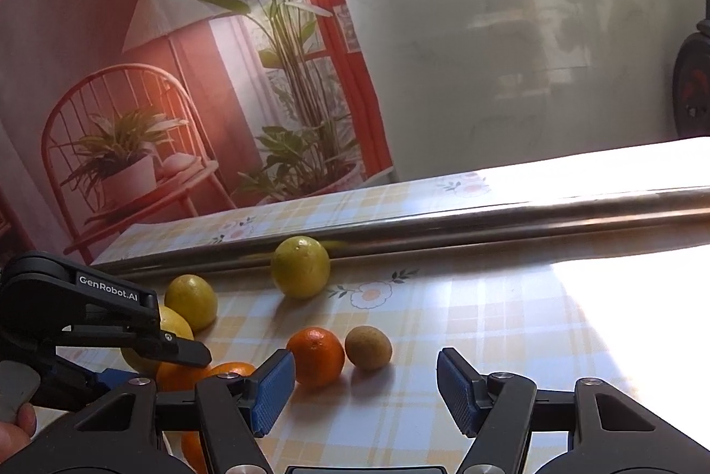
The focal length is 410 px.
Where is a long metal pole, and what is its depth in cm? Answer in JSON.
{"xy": [642, 208], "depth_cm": 24.9}
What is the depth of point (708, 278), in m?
0.197
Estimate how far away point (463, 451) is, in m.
0.176
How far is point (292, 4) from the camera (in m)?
0.897
